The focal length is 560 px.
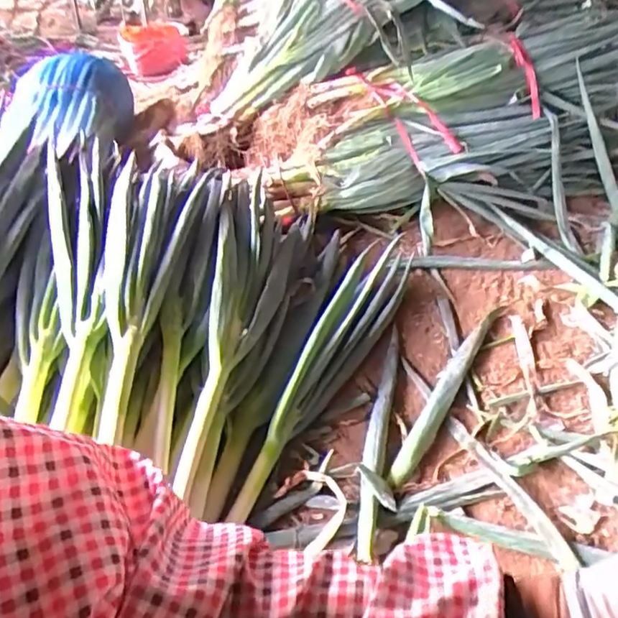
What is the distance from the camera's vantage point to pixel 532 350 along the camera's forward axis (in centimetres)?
111.2

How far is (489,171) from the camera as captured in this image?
140.8cm

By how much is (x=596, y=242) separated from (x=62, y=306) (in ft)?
4.019

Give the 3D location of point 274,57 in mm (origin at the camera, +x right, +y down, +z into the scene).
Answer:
(-89, -657, 1458)

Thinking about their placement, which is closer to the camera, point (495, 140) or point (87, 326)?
point (87, 326)

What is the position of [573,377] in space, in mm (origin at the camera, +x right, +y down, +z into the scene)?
(505, 131, 1063)

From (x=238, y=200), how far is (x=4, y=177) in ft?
1.632

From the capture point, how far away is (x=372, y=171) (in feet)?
4.440

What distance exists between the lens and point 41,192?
1035 mm

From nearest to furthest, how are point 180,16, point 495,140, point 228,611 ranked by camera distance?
point 228,611
point 495,140
point 180,16

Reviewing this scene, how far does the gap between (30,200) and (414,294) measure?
804 mm

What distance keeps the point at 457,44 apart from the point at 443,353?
35.76 inches

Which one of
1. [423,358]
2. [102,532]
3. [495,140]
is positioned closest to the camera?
[102,532]

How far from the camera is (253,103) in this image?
58.17 inches

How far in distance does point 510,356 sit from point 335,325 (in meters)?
0.354

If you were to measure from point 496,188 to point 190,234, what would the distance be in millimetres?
802

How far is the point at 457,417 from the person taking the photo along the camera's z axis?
38.70 inches

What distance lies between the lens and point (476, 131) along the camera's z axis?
1.390 meters

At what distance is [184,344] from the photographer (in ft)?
3.124

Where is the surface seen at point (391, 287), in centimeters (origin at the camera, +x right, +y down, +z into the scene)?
(18.5, -4.9, 124.5)

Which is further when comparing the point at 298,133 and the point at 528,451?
the point at 298,133

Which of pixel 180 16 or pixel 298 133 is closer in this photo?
pixel 298 133

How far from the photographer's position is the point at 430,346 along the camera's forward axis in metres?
1.123
